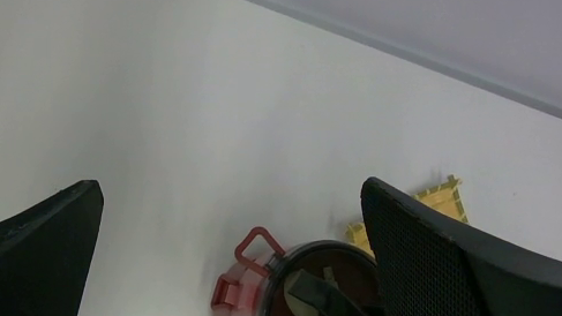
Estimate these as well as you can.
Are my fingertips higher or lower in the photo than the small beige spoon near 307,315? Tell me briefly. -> The fingertips are higher in the photo.
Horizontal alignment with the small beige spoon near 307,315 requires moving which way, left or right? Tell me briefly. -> My answer: right.
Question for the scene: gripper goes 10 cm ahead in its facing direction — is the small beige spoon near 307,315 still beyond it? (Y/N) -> N.
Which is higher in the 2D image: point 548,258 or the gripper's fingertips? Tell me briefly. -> The gripper's fingertips are higher in the 2D image.
